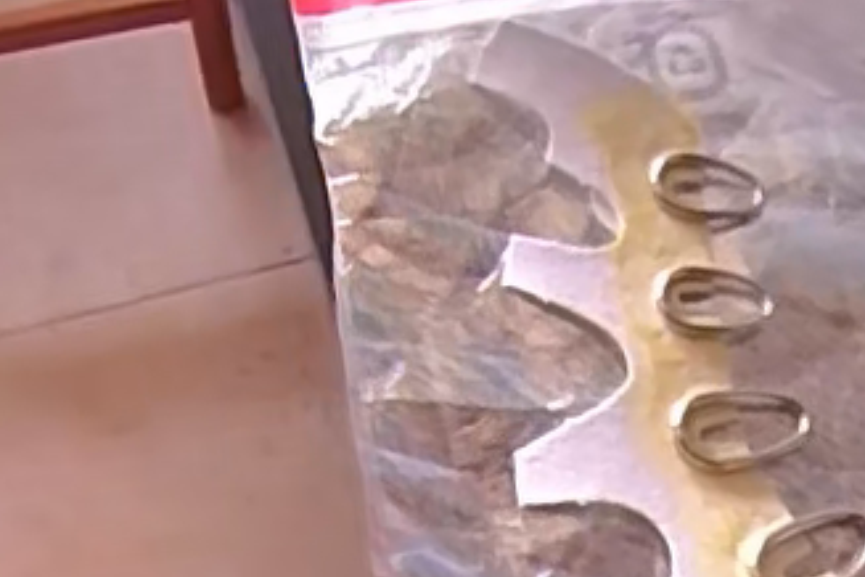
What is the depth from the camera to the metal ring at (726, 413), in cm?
34.7
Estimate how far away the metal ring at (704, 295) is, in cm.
36.2
